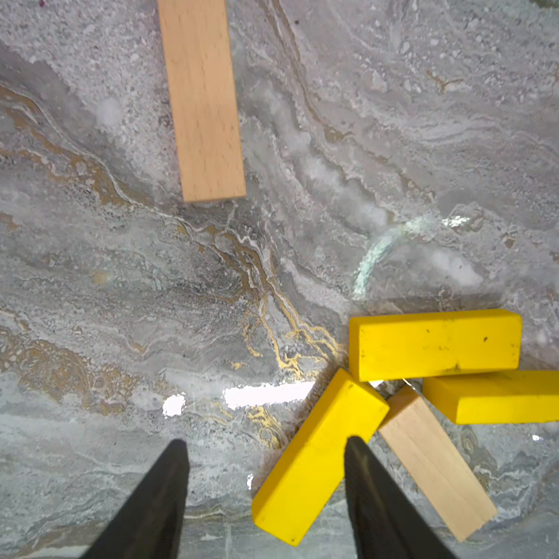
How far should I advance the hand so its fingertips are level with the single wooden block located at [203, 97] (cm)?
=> The single wooden block located at [203, 97] lies ahead of the gripper tips, along the gripper axis, by 9.6 cm.
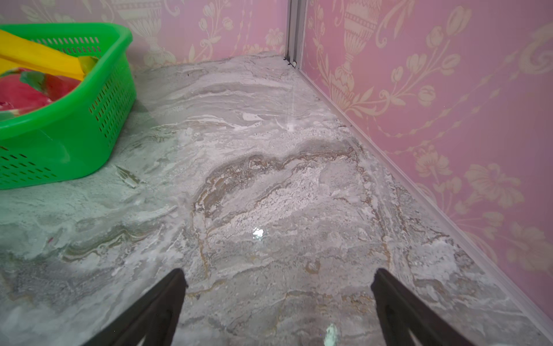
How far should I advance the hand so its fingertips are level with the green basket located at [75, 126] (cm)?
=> The green basket located at [75, 126] lies ahead of the gripper tips, along the gripper axis, by 13.2 cm.
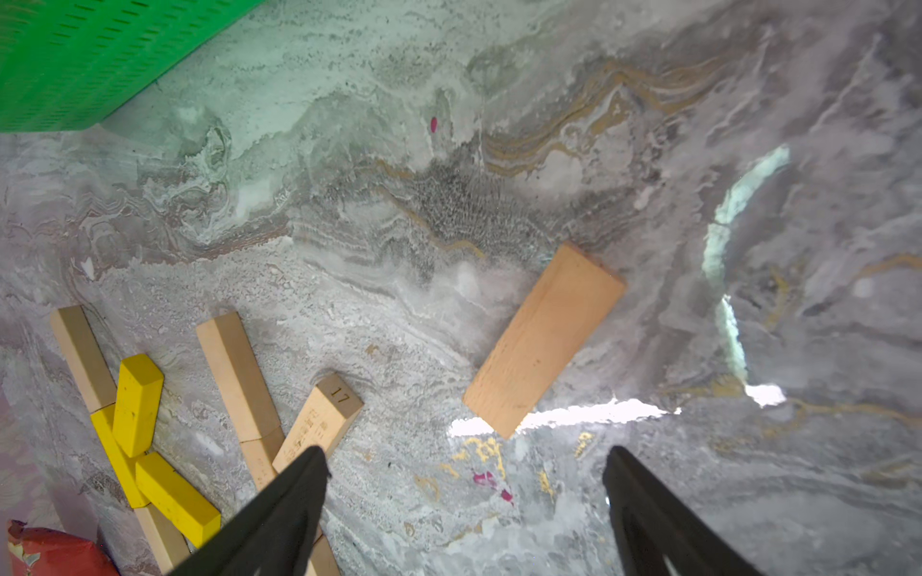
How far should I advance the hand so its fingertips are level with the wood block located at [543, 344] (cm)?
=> The wood block located at [543, 344] lies ahead of the gripper tips, along the gripper axis, by 3.4 cm.
